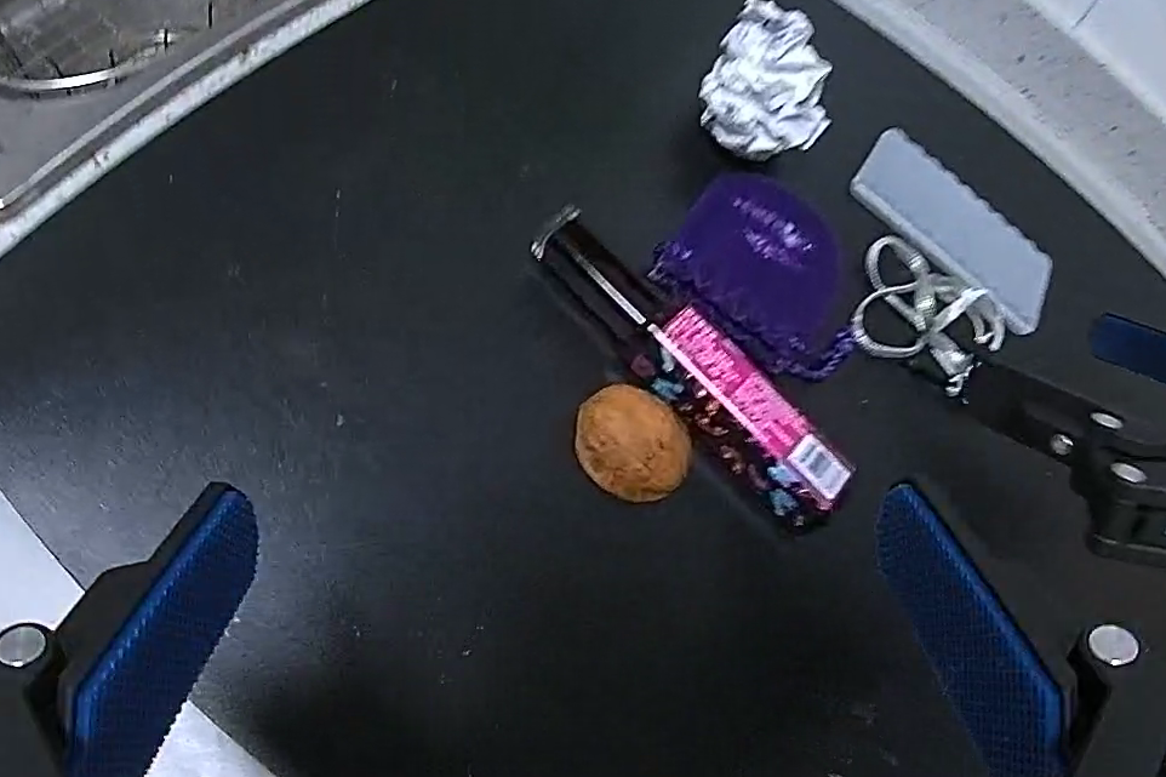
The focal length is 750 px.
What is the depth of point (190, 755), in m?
0.143
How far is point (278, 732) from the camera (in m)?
0.152
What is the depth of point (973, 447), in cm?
25.2
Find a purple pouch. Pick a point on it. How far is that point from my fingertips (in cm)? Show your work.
Where the fingertips would meet: pixel (556, 473), depth ≈ 13.1 cm
Purple pouch: pixel (753, 252), depth ≈ 26.7 cm
Ahead = object depth − fingertip depth = 26.7 − 13.1 = 13.6 cm
Right of the fingertips ≈ 7.2 cm
Down from the fingertips ≈ -4.4 cm
Total distance = √(ahead² + right² + down²) = √(13.6² + 7.2² + (-4.4)²) = 16.0 cm
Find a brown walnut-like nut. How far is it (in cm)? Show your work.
Position in the image: (632, 444)
Edges: (587, 400), (675, 488)
Size in the image = √((675 − 587)² + (488 − 400)²) = 124 px
Real size ≈ 3.7 cm
Depth = focal length × real size ÷ size in the image = 750 × 3.7 ÷ 124 = 22.4 cm
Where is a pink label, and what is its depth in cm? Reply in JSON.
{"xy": [706, 350], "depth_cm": 21.8}
